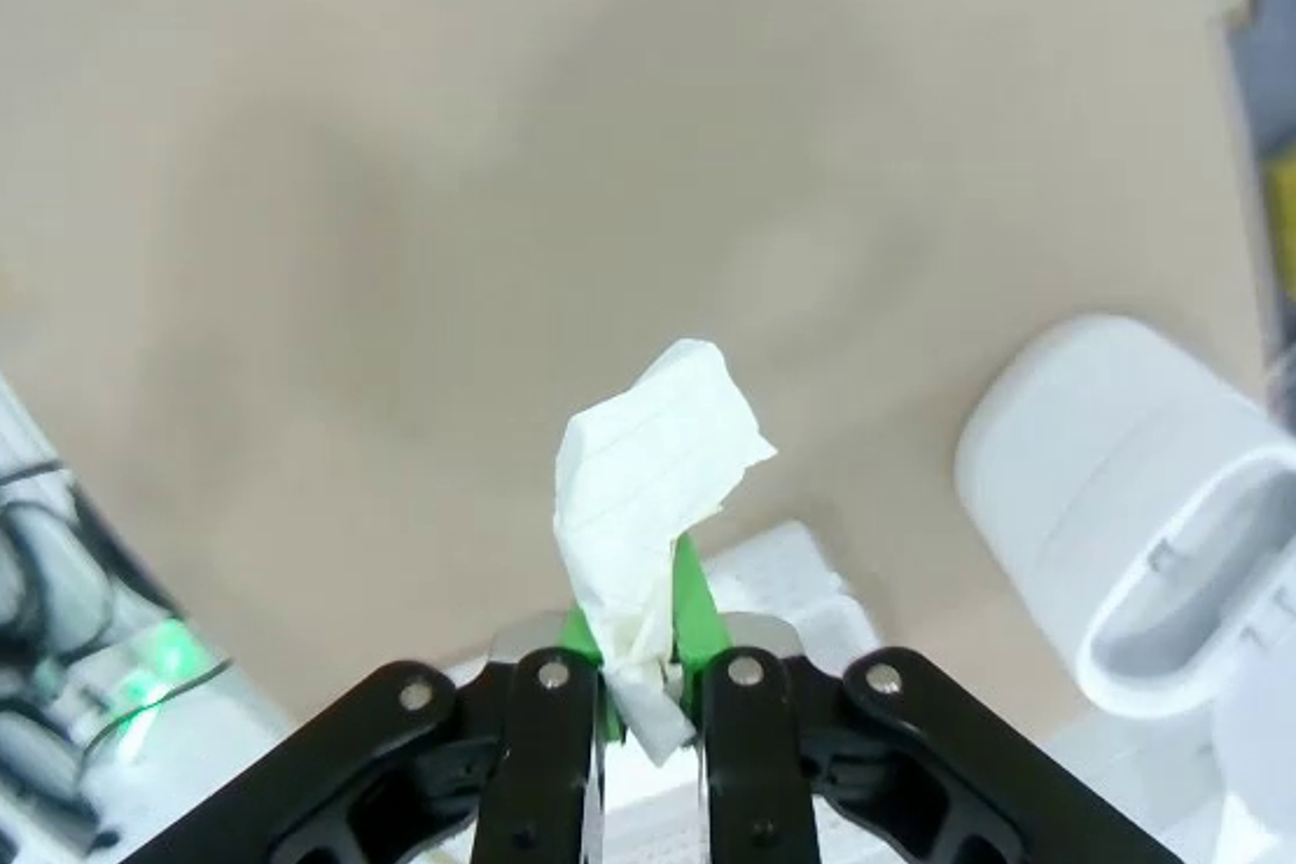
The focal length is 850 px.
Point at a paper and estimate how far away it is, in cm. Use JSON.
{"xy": [652, 461], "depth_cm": 11.8}
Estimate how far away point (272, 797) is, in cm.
7.5
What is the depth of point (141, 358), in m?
0.339
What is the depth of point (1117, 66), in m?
0.323
